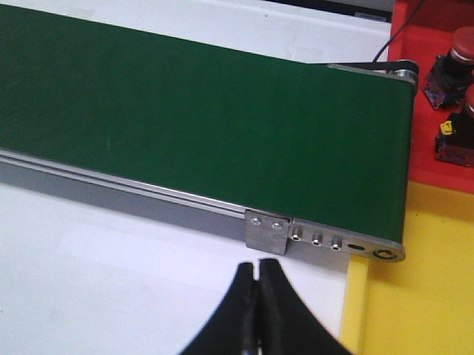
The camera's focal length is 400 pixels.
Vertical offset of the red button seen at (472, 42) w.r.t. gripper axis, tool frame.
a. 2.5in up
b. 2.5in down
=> a.
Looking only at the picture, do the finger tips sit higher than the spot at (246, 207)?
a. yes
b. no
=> b.
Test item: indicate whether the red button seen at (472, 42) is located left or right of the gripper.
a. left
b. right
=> b.
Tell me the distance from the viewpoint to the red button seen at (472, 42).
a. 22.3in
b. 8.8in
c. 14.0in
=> c.
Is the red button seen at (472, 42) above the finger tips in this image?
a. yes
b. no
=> a.
